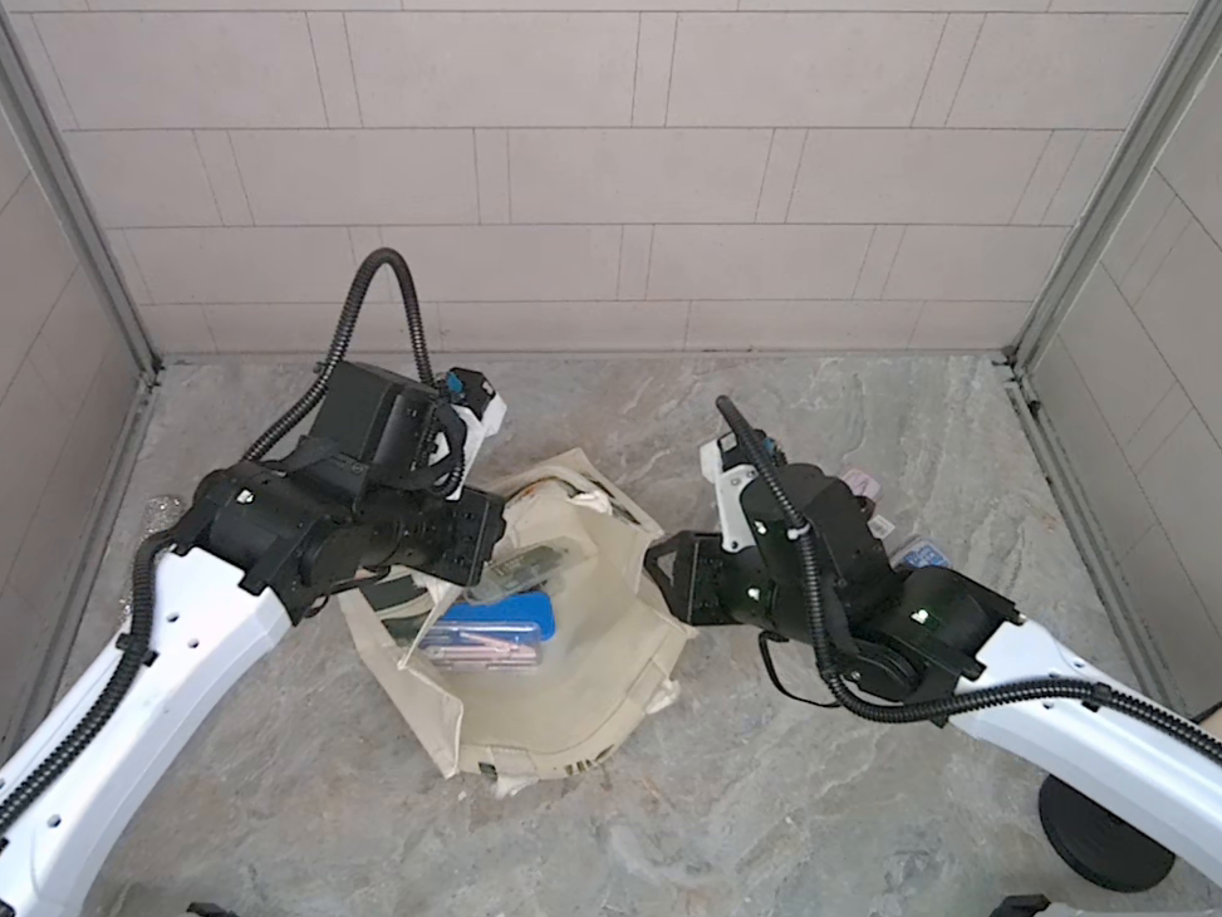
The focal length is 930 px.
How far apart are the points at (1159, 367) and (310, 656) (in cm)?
94.2
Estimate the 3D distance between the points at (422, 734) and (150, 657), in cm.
36.3
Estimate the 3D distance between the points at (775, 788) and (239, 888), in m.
0.49
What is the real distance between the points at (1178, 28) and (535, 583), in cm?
84.4
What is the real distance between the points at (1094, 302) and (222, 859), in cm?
111.5
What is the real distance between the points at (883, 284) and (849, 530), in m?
0.72
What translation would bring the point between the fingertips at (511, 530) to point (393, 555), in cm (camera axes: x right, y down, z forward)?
-7.0, 0.2, -13.6
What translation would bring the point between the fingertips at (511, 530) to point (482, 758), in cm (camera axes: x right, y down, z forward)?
-2.4, 18.6, 1.9
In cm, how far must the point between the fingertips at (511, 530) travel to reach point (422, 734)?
19.1
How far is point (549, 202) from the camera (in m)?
1.08
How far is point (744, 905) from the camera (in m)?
0.80
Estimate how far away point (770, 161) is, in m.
1.04
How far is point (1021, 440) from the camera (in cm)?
113.1
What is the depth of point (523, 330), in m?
1.23
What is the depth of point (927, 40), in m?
0.93
